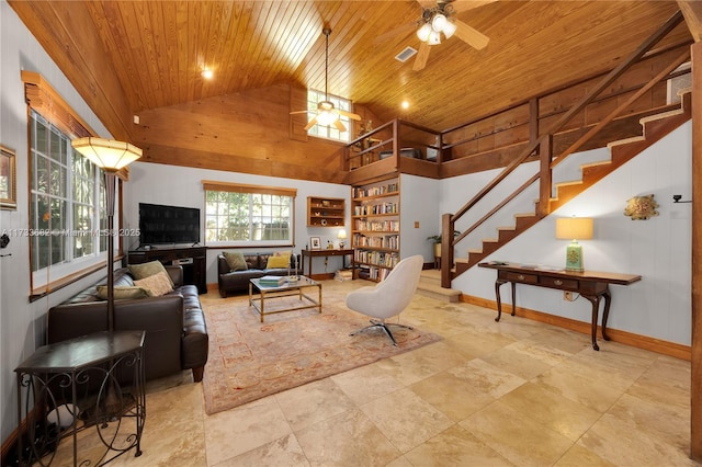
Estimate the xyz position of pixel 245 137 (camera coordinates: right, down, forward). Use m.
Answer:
(-2.24, -2.03, 5.91)

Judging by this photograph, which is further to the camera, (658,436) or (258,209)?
(258,209)

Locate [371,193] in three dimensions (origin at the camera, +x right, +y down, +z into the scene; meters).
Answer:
(0.48, -0.95, 6.61)

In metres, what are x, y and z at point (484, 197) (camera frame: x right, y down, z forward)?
(2.51, -0.67, 5.26)

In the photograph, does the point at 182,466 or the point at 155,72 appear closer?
the point at 182,466

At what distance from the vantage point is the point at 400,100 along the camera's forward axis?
6.57 meters

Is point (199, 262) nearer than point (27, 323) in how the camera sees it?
No

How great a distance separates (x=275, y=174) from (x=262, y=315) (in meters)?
3.60

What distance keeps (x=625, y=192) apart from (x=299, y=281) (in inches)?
158

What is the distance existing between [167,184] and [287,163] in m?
2.40

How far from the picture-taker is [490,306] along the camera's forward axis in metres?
4.16

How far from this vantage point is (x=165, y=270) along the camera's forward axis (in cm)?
377

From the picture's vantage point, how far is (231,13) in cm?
329

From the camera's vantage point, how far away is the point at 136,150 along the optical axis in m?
1.92

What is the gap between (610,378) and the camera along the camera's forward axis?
89.4 inches

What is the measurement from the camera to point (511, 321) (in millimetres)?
3619

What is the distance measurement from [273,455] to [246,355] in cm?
130

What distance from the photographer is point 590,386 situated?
85.0 inches

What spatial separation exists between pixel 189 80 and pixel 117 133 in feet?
4.68

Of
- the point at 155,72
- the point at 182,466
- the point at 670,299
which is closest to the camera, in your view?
the point at 182,466

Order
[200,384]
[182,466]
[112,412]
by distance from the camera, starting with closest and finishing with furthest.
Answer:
1. [182,466]
2. [112,412]
3. [200,384]

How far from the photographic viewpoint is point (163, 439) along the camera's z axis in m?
1.61

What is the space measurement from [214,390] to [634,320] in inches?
160
